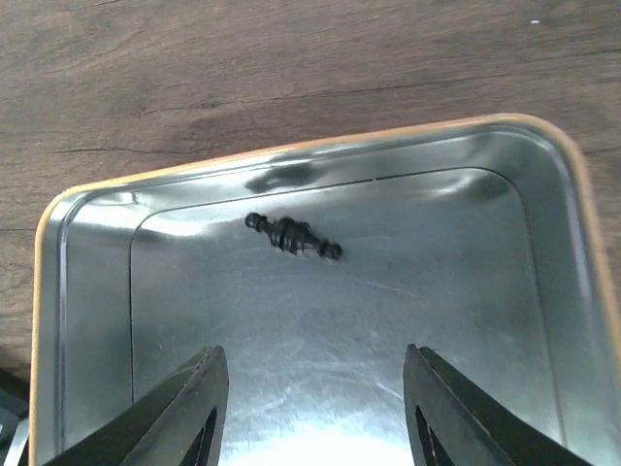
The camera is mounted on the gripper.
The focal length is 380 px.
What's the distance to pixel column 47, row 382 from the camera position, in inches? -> 5.3
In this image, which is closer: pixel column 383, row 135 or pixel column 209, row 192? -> pixel column 383, row 135
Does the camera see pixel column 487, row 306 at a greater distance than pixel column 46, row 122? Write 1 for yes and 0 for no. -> 0
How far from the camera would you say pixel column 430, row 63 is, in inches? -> 6.7
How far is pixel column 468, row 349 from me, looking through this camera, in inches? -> 6.0
